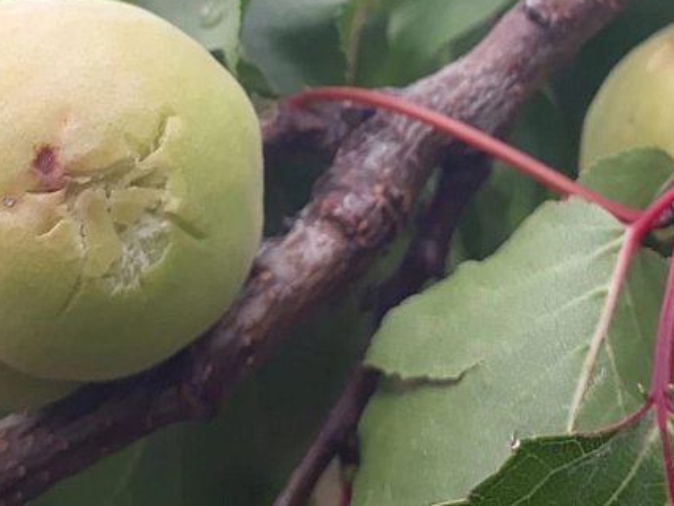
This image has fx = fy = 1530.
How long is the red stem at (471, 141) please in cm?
4.2 centimetres
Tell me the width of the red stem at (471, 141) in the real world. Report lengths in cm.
0.2 centimetres
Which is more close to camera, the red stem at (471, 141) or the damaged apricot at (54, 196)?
the damaged apricot
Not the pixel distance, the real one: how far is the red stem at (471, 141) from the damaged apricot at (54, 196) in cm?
5.5 centimetres
